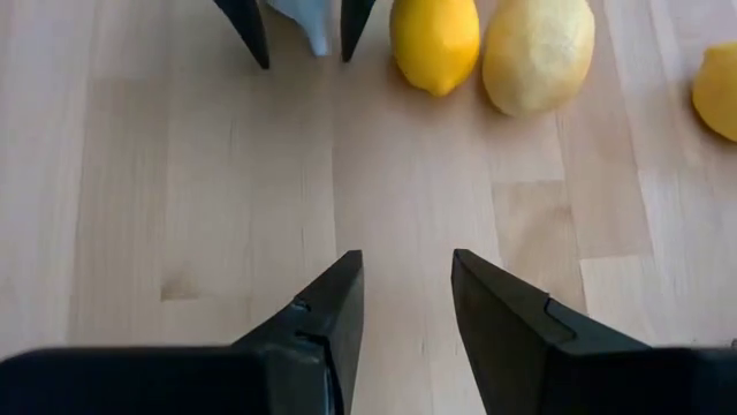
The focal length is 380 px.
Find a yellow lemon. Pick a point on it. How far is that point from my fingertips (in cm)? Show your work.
Where the fingertips would meet: pixel (403, 270), depth ≈ 10.9 cm
Yellow lemon: pixel (715, 84), depth ≈ 22.3 cm
Ahead = object depth - fingertip depth = 22.3 - 10.9 = 11.4 cm
Right of the fingertips ≈ 19.9 cm
Down from the fingertips ≈ -9.2 cm
Straight-line distance = √(ahead² + right² + down²) = √(11.4² + 19.9² + (-9.2)²) = 24.7 cm
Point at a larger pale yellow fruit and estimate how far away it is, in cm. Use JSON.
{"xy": [538, 53], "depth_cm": 18.9}
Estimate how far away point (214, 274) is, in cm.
20.0
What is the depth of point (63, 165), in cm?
20.6
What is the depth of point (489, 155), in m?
0.224
